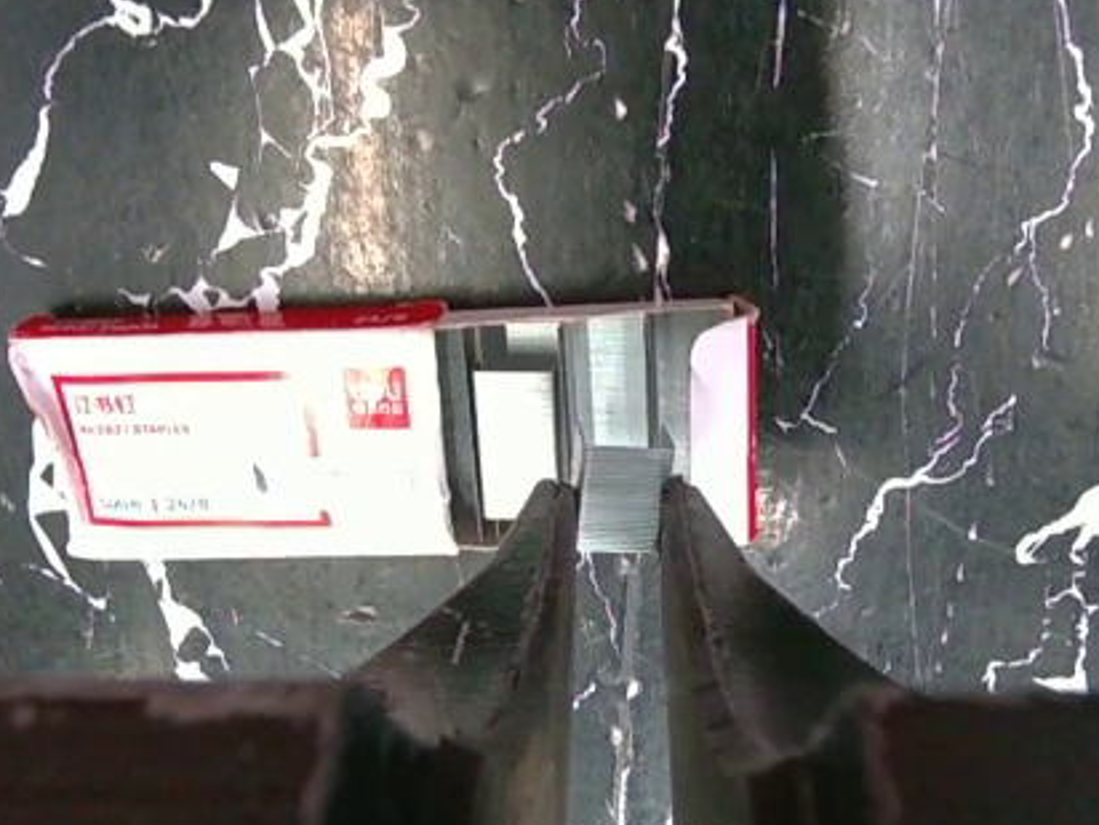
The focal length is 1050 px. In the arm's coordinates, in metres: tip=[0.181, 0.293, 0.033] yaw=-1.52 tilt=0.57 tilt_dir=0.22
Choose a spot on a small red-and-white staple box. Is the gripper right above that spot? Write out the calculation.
Small red-and-white staple box: pixel (241, 431)
Where the gripper would land: (625, 518)
Gap right in the picture ~ -0.062 m
Gap up in the picture ~ 0.007 m
Picture right, in the arm's axes = (cos(yaw), sin(yaw)) = (cos(-1.52), sin(-1.52)) = (0.051, -0.999)
Picture up, in the arm's axes = (-sin(yaw), cos(yaw)) = (0.999, 0.051)
Move = gap right * picture right + gap up * picture up = -0.062 * (0.051, -0.999) + 0.007 * (0.999, 0.051) = (0.004, 0.062) m
Target = tip + move = (0.181, 0.293) + (0.004, 0.062) = (0.185, 0.355) m
Distance to move = sqrt(0.004**2 + 0.062**2) = 0.062 m
Lined up (within 0.02 m)? 0.062 >= 0.02, so no
